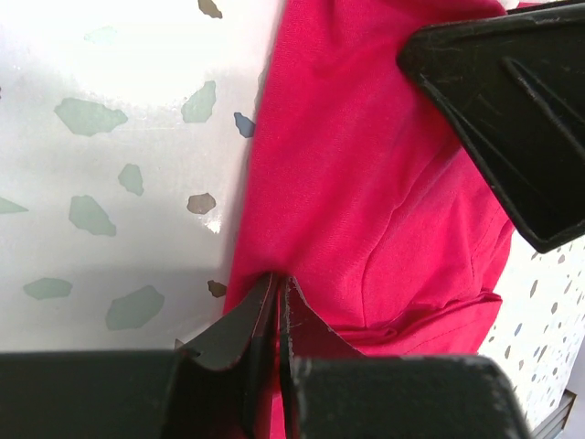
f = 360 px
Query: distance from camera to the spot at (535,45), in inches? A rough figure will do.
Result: Roughly 4 in.
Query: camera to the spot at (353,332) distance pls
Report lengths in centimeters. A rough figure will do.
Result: Roughly 18 cm.
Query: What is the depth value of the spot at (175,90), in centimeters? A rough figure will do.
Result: Roughly 11 cm.
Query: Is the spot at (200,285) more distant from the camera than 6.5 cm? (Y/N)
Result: Y.
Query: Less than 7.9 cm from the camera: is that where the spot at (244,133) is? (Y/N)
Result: N.
